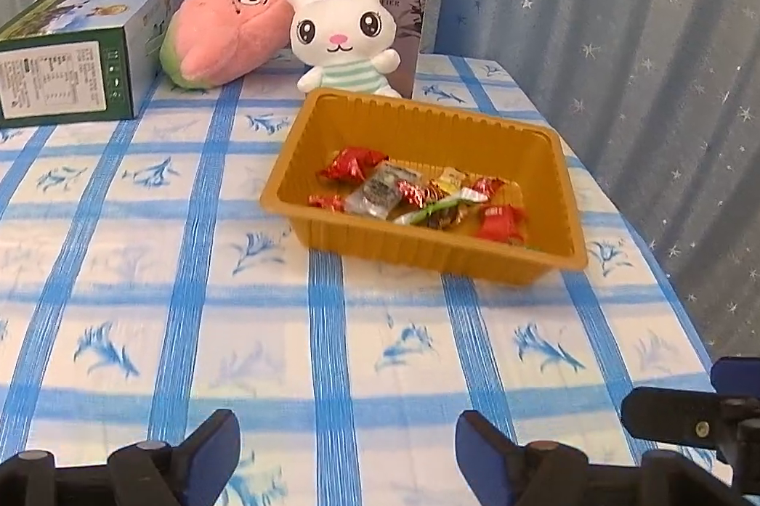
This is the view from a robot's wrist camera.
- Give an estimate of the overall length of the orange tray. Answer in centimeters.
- Approximately 27.3 centimetres.
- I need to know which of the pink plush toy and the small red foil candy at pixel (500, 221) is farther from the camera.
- It's the pink plush toy.
